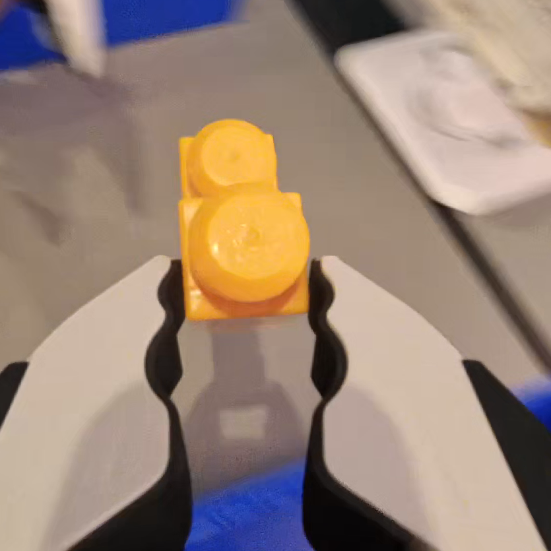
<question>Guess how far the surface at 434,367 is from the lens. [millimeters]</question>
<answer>94 mm or so.</answer>
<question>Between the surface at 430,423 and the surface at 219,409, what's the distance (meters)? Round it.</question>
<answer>Roughly 0.31 m.</answer>
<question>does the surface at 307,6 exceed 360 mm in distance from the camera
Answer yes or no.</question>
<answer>Yes.</answer>
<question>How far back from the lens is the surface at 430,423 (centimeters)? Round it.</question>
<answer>8 cm, roughly.</answer>
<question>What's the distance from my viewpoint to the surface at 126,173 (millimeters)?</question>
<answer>Estimated at 465 mm.</answer>
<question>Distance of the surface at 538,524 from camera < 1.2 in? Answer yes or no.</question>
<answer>No.</answer>
